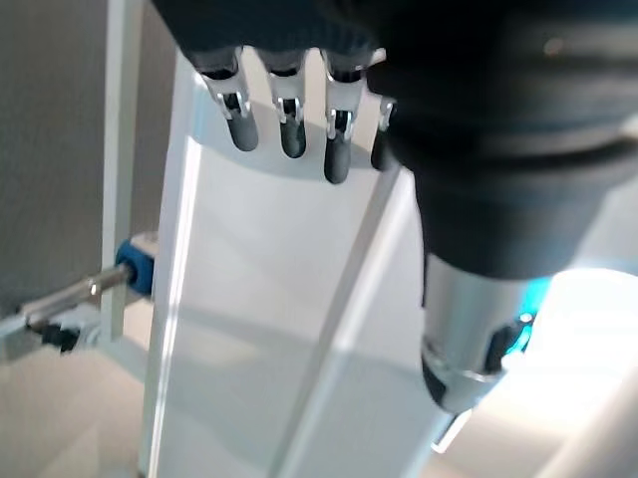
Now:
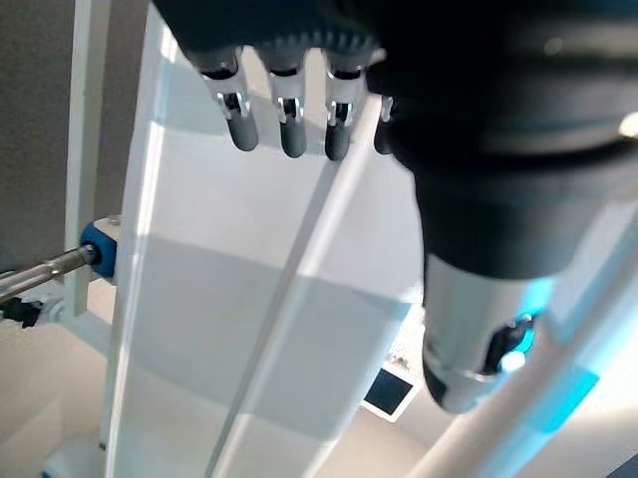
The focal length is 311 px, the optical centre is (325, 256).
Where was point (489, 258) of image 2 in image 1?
on the gripper
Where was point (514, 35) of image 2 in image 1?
on the gripper
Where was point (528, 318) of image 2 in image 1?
on the gripper
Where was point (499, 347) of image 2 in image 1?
on the gripper
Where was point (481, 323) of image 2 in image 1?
on the gripper
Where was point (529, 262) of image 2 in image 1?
on the gripper
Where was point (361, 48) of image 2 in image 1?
on the gripper
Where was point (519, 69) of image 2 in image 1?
on the gripper
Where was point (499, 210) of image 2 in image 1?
on the gripper
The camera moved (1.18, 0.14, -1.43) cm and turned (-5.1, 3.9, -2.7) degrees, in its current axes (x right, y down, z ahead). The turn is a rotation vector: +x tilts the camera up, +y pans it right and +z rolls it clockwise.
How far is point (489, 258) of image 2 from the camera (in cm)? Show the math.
Match in image 1: it moves with the camera, so can't triangulate
Depth ≈ 5.7 cm
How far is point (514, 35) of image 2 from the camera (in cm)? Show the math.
Match in image 1: it moves with the camera, so can't triangulate
Depth ≈ 4.0 cm
